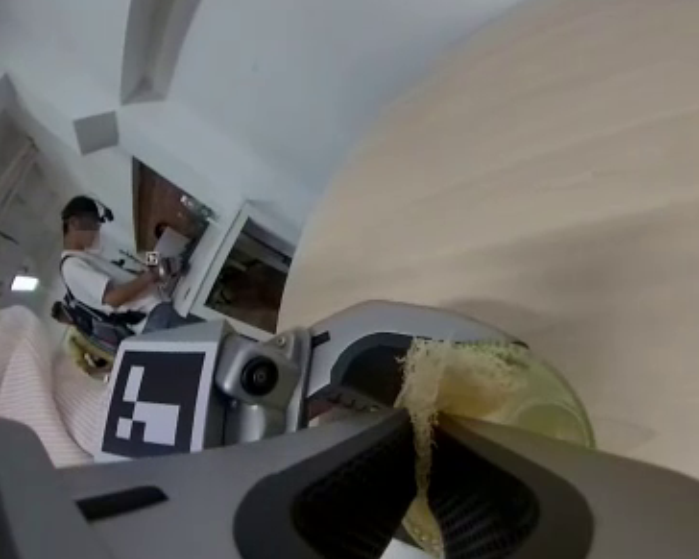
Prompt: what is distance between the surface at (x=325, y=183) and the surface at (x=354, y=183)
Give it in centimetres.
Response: 77

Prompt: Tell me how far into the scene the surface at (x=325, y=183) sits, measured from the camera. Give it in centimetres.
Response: 121

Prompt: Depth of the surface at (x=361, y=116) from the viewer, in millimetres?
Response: 853

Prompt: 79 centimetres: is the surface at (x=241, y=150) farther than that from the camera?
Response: Yep

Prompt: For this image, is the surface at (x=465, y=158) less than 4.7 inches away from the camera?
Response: Nope

